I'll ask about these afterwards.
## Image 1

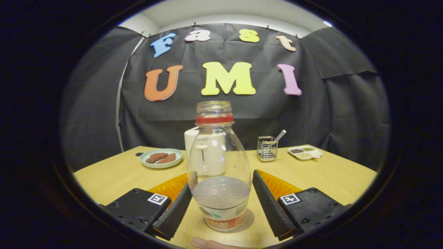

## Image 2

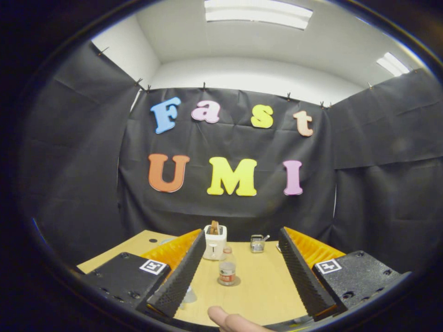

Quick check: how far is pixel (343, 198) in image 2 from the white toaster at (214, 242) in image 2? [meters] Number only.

1.096

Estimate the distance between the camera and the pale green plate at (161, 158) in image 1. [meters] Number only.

0.438

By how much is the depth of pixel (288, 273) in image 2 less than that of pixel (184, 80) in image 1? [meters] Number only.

0.199

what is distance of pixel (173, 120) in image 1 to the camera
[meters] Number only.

0.665

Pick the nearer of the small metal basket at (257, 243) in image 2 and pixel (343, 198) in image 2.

small metal basket at (257, 243) in image 2

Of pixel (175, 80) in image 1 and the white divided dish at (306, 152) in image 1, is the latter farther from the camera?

No

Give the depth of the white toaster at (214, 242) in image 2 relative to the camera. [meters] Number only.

0.626

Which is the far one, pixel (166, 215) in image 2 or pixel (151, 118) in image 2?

pixel (151, 118) in image 2

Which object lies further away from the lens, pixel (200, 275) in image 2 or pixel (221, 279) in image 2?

pixel (200, 275) in image 2

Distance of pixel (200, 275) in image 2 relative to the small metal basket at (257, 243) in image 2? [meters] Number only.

0.395

